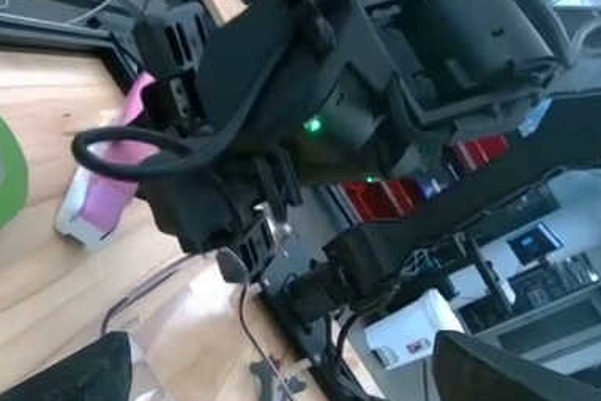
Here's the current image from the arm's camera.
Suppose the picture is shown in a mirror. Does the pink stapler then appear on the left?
no
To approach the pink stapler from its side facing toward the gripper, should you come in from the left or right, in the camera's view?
right
